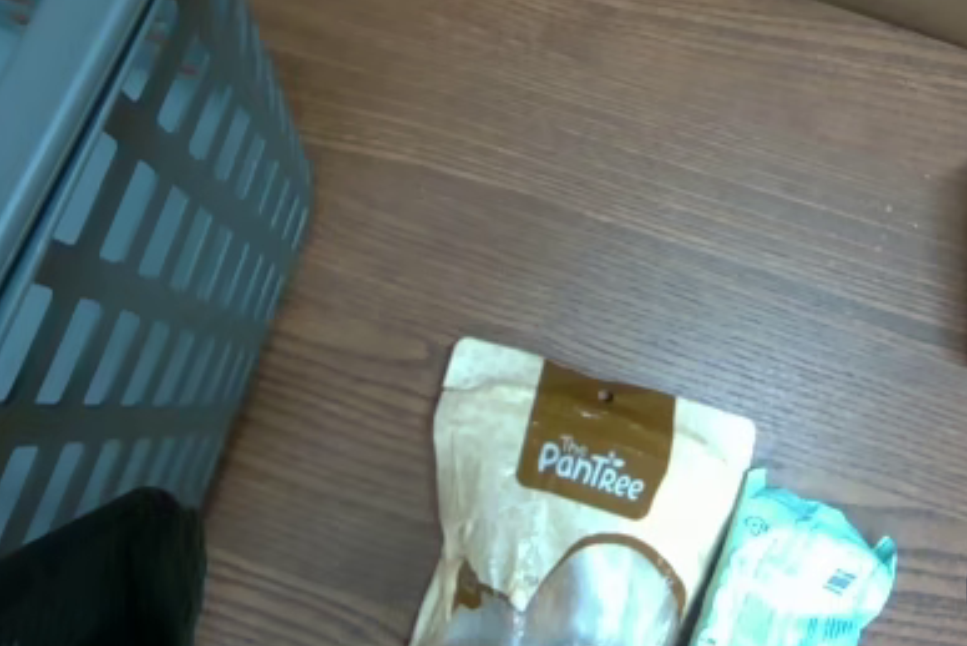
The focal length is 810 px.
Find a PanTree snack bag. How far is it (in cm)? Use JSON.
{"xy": [591, 465], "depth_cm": 36.8}
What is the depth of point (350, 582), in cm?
38.2
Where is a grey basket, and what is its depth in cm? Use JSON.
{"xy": [48, 175], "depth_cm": 14.9}
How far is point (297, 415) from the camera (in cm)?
39.6
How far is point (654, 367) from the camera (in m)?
0.412
